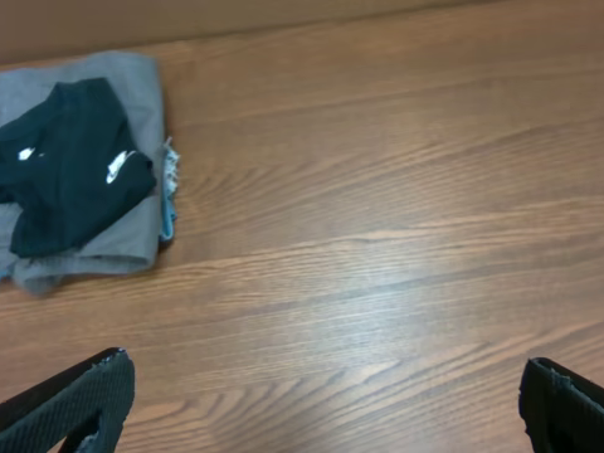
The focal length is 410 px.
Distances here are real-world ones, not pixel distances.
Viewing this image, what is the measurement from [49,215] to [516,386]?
0.565m

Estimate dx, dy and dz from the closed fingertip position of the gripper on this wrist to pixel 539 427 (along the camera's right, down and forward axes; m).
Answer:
(0.046, 0.009, -0.011)

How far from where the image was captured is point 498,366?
18.47 inches

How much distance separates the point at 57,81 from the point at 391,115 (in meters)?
0.442

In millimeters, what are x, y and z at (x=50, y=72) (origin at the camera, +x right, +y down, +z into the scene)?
(-313, -193, 529)

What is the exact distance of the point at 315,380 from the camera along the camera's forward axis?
47.6cm

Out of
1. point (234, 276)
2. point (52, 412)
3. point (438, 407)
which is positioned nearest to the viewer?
point (52, 412)

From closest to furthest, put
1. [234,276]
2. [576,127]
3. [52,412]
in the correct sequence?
1. [52,412]
2. [234,276]
3. [576,127]

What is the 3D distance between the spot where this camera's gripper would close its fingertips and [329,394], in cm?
40.8

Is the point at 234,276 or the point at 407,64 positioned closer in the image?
the point at 234,276

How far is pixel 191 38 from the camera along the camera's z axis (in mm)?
666

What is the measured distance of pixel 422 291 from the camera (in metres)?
0.505

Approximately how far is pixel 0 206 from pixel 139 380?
0.815ft

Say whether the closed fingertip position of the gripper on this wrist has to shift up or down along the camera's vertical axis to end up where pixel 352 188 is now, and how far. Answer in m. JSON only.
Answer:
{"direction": "up", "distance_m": 0.087}

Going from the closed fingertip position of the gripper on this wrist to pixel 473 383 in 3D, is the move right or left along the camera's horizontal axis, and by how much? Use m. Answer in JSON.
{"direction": "right", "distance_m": 0.196}

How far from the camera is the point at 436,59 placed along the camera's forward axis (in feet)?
2.073

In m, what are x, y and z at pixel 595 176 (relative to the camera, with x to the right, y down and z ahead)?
(0.417, -0.071, 0.549)

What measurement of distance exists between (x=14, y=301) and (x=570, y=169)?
759 millimetres

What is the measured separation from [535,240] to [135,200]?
0.500 meters

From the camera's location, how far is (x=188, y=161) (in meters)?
0.586

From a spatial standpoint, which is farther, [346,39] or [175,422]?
[346,39]

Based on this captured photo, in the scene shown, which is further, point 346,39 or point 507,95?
point 346,39

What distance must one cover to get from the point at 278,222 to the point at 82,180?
0.231 m

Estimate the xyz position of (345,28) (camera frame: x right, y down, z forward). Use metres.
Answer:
(0.071, -0.323, 0.662)

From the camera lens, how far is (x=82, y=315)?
0.517 meters

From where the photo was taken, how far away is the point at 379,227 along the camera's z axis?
538 millimetres

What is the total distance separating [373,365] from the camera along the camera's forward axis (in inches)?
18.81
